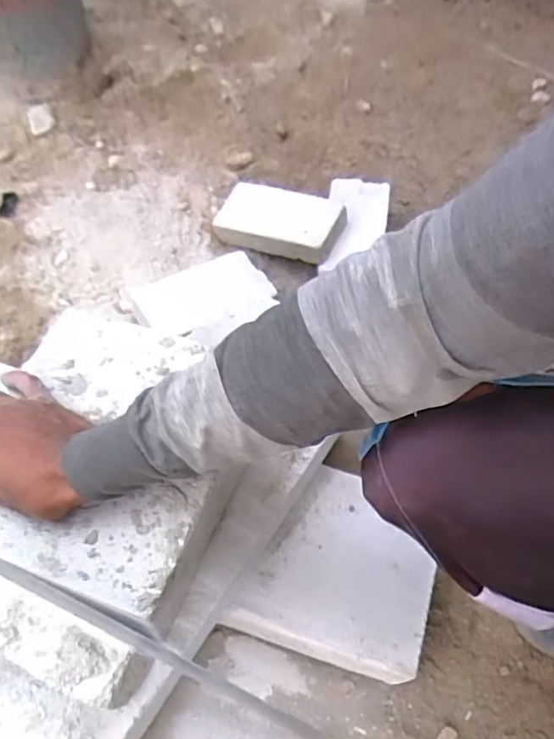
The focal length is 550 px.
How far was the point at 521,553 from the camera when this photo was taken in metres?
0.315

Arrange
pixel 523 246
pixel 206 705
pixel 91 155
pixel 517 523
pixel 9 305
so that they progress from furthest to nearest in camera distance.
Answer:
1. pixel 91 155
2. pixel 9 305
3. pixel 206 705
4. pixel 517 523
5. pixel 523 246

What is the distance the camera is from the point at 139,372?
492 mm

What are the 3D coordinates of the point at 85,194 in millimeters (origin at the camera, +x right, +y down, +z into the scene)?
(-351, -295, 1056)

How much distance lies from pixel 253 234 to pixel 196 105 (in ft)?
1.536

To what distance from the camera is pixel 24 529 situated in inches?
15.64

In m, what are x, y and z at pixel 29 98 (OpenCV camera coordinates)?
(-0.535, -0.551, 1.278)

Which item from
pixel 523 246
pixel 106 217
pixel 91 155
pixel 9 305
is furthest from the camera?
pixel 91 155

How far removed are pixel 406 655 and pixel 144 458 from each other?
354 millimetres

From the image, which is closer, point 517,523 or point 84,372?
point 517,523

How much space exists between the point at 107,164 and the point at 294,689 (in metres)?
0.974

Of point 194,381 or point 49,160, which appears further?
point 49,160

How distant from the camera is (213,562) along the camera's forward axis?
485 millimetres

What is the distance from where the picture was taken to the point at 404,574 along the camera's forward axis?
0.567 meters

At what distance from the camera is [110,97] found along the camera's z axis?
1273 mm

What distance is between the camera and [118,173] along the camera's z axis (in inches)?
43.01

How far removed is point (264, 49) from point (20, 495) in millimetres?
1259

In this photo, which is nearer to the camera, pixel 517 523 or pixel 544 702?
pixel 517 523

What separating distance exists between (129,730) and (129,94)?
1.219 metres

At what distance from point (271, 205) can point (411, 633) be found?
0.671m

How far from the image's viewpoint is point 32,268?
3.073 ft

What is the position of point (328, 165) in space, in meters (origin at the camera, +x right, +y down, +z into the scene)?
(0.094, -0.364, 1.130)

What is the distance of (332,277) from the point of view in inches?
12.39
